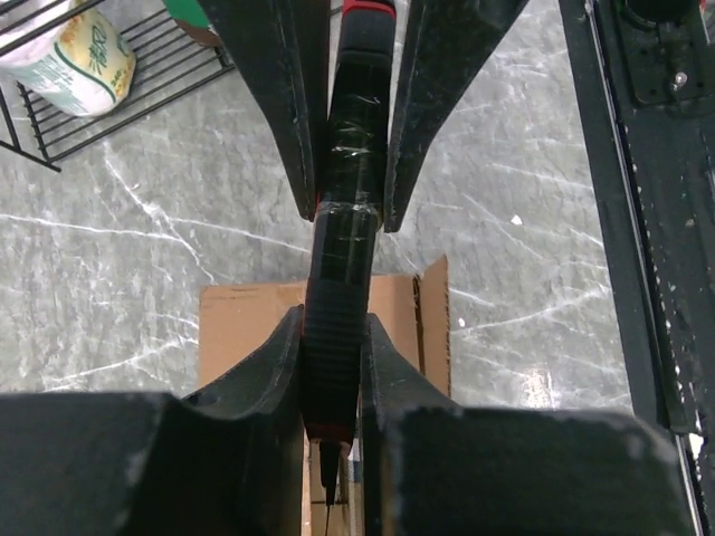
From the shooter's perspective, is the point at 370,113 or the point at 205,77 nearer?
the point at 370,113

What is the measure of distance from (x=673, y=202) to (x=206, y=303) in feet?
1.334

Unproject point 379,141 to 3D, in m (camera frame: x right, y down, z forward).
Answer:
(0.006, -0.036, 0.121)

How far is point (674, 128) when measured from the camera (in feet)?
1.288

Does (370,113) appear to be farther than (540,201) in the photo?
No

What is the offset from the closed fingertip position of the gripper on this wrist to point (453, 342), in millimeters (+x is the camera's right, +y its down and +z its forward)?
(93, 47, 245)

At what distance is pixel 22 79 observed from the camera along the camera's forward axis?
388mm

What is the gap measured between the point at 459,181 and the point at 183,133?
0.948ft

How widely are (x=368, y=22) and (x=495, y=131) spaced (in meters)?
0.325

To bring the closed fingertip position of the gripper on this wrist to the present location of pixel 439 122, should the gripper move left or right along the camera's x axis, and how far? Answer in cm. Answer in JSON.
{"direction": "right", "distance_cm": 2.4}

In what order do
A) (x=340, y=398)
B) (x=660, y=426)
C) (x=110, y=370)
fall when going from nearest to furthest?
(x=340, y=398)
(x=660, y=426)
(x=110, y=370)

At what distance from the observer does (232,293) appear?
1.031 ft

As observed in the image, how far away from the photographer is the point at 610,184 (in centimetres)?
40.0

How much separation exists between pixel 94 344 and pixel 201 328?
0.199 meters

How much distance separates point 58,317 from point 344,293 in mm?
453

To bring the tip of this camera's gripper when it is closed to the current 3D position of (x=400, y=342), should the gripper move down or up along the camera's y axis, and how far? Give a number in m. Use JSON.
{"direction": "down", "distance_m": 0.031}

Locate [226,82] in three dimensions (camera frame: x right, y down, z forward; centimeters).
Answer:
(-13.7, -20.0, 46.0)

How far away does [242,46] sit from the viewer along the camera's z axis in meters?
0.081

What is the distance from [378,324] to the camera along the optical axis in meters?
0.130

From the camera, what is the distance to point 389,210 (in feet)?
0.405

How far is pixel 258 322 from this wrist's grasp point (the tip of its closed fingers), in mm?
172

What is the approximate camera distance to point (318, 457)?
12.1 centimetres

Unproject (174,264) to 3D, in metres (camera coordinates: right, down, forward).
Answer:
(-0.182, -0.007, 0.438)

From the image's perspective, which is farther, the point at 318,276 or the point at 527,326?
the point at 527,326

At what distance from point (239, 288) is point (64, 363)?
0.847 feet

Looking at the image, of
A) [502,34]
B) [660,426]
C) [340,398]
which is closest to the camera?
[502,34]

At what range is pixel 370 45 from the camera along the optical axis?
125 millimetres
